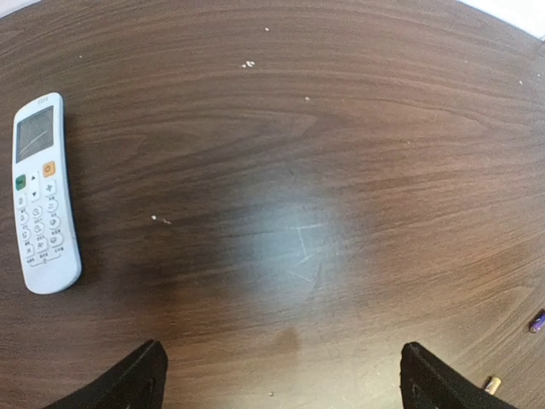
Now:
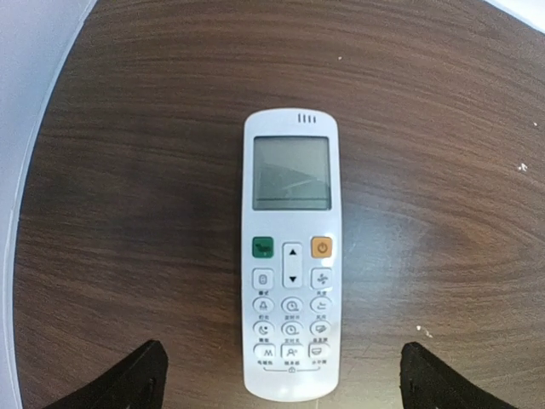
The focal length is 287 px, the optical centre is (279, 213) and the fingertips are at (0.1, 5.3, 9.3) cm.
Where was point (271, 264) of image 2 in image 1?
[24, 190]
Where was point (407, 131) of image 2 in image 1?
[122, 81]
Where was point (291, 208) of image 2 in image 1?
[33, 153]
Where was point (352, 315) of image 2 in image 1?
[94, 220]
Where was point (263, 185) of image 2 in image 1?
[21, 147]
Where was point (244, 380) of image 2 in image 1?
[25, 280]
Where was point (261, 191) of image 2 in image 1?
[20, 151]
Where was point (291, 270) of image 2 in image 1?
[33, 189]
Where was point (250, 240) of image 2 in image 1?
[15, 181]
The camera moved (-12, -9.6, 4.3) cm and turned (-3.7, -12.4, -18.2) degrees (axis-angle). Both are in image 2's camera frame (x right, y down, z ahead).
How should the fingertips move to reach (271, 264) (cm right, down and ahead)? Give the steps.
In image 1: (24, 190)
Lens distortion: too large to triangulate
Depth ≈ 12.7 cm
Right of the camera = (x - centre x) · depth / focal length = (271 - 279) · 12.7 / 287 = -0.4 cm
Down from the camera = (y - centre y) · depth / focal length = (264 - 213) · 12.7 / 287 = 2.3 cm
From the fingertips = (right, down, depth) - fingertips = (-0.4, 2.3, 12.7) - (0.1, 5.3, 9.3) = (-0.5, -3.0, 3.4) cm
Between the fingers? no
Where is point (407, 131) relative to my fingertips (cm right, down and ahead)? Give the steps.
In image 1: (122, 81)
Lens distortion: too large to triangulate
Depth ≈ 15.9 cm
Right of the camera ≈ 7.8 cm
Down from the camera ≈ -5.0 cm
From the fingertips = (right, down, depth) - fingertips = (7.8, -5.0, 15.9) - (0.1, 5.3, 9.3) = (7.7, -10.3, 6.6) cm
Between the fingers? no
